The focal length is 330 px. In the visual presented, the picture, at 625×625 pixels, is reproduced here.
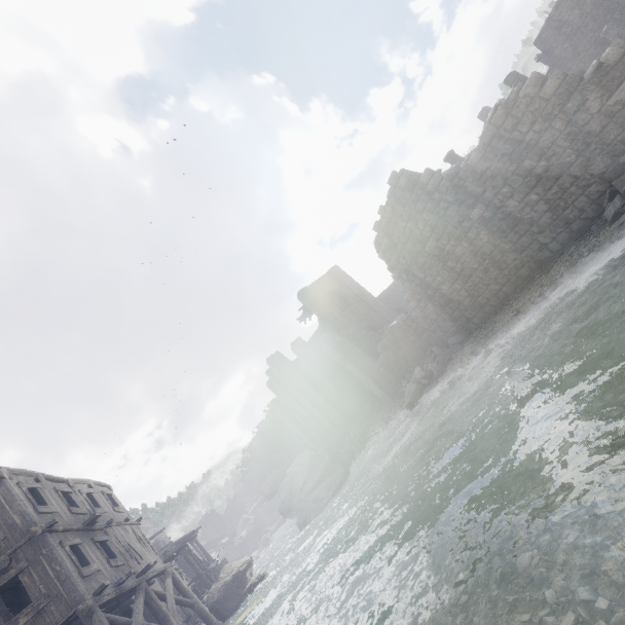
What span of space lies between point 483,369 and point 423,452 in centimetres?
372

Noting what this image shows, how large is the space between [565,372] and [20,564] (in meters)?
16.2

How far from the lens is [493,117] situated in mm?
10832

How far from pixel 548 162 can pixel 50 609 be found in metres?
20.5

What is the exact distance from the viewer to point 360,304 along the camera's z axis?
3534cm

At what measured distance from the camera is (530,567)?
399 centimetres

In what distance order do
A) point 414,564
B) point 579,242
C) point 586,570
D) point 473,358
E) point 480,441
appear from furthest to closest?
1. point 473,358
2. point 579,242
3. point 480,441
4. point 414,564
5. point 586,570

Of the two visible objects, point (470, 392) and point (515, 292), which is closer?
point (470, 392)

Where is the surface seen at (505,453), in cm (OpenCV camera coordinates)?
(395, 289, 665)

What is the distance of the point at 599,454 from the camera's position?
14.5ft

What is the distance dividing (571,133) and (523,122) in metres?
1.37

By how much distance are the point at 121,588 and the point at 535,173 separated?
20.5 m

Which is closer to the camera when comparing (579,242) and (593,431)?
(593,431)

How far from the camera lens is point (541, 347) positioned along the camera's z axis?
889cm

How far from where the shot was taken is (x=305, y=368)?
1336 inches

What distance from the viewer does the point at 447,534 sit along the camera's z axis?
627cm

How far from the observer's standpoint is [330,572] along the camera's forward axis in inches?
417

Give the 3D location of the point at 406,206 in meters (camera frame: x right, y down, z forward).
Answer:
(4.28, -4.82, 14.88)

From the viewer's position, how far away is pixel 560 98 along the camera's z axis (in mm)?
9393

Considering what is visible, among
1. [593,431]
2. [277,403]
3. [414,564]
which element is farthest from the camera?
[277,403]

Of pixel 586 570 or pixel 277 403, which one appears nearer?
pixel 586 570

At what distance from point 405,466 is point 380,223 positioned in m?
11.1

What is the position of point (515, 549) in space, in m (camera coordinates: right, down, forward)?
(2.79, 3.24, 4.45)
